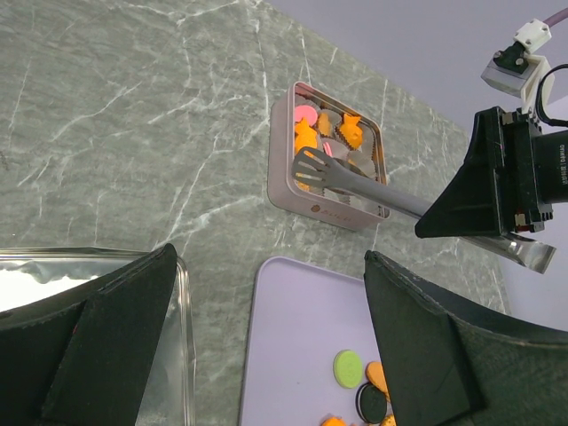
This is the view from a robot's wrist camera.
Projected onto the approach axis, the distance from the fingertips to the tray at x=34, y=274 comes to 0.06 meters.
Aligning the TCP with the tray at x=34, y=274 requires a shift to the left.
